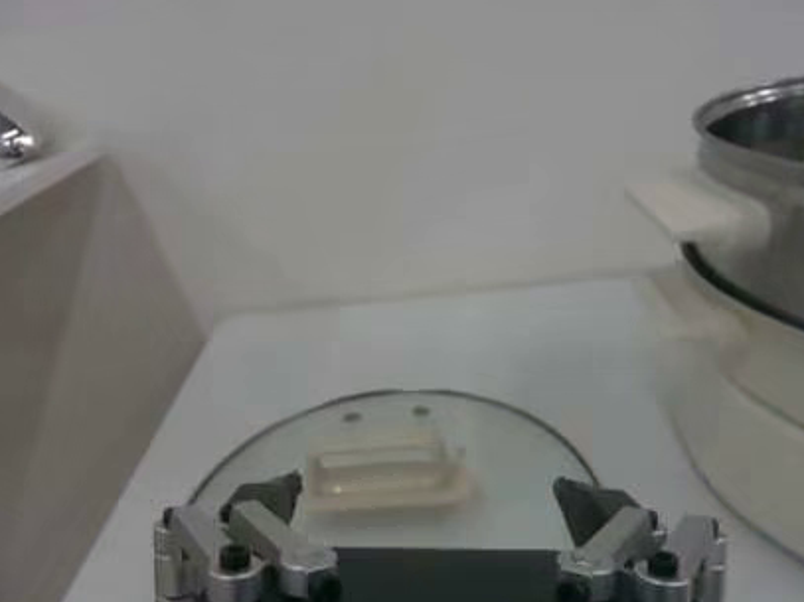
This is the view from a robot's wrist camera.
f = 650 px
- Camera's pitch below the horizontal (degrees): 27
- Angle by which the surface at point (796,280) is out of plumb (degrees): 3
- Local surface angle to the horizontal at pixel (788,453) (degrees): 87
